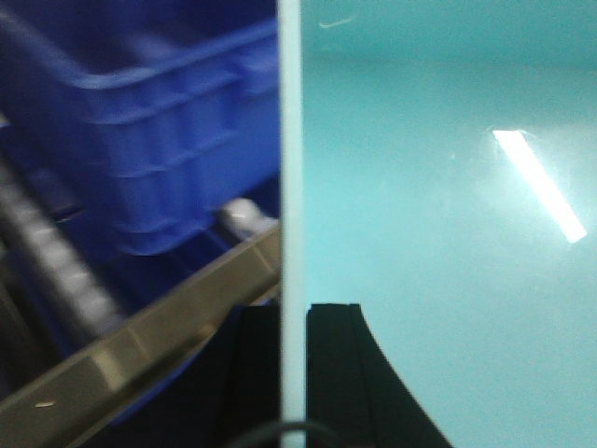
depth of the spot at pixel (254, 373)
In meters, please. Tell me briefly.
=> Measured from the camera, the spot at pixel (254, 373) is 0.09 meters away.
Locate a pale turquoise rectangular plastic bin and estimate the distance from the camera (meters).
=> (438, 234), 0.20 meters
